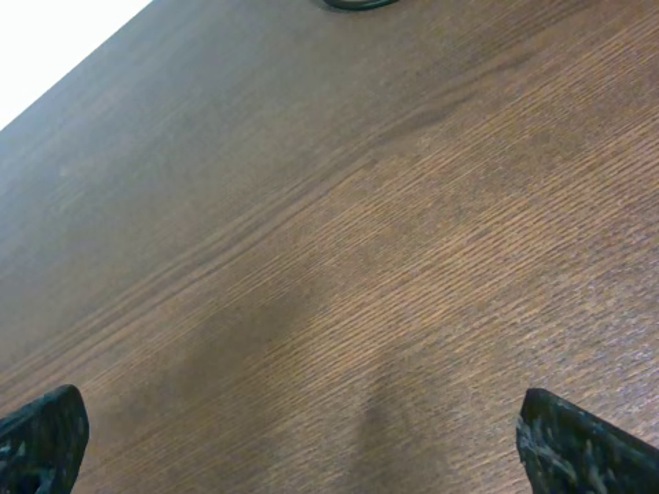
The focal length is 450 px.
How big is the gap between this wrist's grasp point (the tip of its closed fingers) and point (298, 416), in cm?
11.5

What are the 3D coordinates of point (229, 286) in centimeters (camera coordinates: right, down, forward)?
(-5.8, 2.3, 25.4)

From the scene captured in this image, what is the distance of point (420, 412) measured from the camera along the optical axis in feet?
0.593

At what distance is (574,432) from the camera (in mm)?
78

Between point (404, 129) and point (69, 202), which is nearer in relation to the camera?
point (404, 129)

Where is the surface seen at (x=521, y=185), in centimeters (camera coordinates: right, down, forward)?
(8.7, -2.8, 20.7)

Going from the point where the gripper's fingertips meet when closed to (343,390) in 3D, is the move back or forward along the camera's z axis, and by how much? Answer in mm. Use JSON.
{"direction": "forward", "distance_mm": 103}

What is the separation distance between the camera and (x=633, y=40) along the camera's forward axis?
8.52 inches

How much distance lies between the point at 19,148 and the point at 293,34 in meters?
0.357

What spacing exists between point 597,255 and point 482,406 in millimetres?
75

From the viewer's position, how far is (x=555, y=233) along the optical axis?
0.626 ft

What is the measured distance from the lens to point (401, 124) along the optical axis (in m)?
0.254

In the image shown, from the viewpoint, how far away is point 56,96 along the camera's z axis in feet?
1.651

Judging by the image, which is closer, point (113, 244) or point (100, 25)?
point (113, 244)

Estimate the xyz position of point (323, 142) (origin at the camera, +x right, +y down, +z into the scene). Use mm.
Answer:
(-4, -65, 275)

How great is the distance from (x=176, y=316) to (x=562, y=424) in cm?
22.4

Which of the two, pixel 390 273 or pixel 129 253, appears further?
pixel 129 253

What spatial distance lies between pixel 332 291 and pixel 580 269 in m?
0.107

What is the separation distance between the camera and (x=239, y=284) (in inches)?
9.92

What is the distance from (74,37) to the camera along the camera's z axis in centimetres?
50.5

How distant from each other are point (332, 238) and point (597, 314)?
123 mm

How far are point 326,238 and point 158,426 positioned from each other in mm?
134

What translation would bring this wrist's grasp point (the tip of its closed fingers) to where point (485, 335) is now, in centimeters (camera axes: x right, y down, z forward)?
(6.9, 0.1, 8.9)

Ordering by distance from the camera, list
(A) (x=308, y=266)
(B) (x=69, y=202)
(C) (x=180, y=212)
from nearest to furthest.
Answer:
(A) (x=308, y=266)
(C) (x=180, y=212)
(B) (x=69, y=202)

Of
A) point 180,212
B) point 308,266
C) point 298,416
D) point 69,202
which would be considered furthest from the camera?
point 69,202

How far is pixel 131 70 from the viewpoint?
1.456 ft

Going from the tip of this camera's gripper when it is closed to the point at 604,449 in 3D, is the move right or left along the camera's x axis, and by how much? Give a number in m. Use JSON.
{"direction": "right", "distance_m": 0.048}
